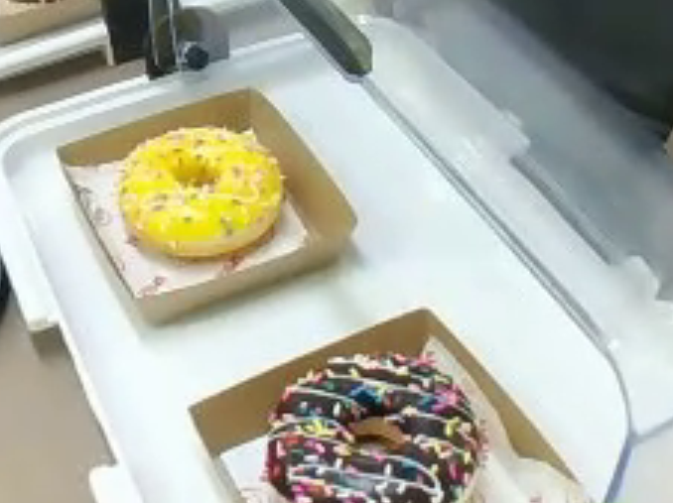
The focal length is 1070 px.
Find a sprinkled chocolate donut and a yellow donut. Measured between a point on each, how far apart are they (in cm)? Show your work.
Sprinkled chocolate donut: at (373, 450), depth ≈ 44.4 cm
Yellow donut: at (203, 194), depth ≈ 57.6 cm
Difference in the image plane ≈ 13.3 cm
Depth difference = 57.6 − 44.4 = 13.2 cm
Distance = √(difference in the image plane² + depth difference²) = √(13.3² + 13.2²) = 18.7 cm
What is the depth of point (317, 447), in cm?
44.9
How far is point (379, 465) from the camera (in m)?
0.440
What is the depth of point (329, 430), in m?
0.453
